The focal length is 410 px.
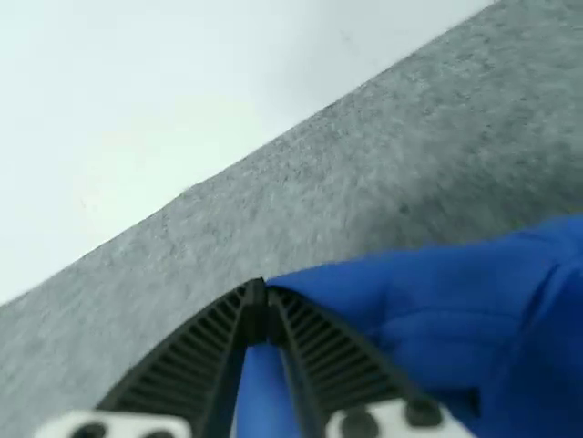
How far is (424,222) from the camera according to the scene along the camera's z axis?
0.819 feet

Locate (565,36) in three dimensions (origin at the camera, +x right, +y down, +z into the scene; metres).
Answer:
(0.174, -0.116, 0.258)

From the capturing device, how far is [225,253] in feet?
0.99

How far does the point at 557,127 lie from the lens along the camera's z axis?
0.24m

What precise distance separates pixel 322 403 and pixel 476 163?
0.21m

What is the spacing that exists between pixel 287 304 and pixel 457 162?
180 mm

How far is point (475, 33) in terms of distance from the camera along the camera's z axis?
0.937 ft

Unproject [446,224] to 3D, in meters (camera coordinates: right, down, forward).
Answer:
(0.093, 0.003, 0.244)

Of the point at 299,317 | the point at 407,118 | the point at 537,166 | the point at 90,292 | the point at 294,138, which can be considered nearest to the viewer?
the point at 299,317

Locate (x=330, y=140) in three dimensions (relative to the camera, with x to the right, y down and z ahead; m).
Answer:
(0.030, -0.058, 0.301)

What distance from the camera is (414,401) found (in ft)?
0.25

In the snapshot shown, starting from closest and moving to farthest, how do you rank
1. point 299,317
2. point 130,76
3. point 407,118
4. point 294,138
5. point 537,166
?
point 299,317, point 537,166, point 130,76, point 407,118, point 294,138

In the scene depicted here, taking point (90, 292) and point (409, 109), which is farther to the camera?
point (90, 292)

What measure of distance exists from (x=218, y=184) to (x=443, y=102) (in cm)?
17.7

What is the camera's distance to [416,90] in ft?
0.94

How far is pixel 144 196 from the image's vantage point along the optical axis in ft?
1.13

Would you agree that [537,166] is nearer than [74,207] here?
Yes

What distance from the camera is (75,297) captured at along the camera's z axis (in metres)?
0.35

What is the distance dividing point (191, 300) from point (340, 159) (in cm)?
14.8

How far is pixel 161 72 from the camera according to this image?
0.858 ft

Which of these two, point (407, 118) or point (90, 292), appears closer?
point (407, 118)

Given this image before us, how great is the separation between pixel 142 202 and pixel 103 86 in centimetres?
11.3

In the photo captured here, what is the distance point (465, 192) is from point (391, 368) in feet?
0.61
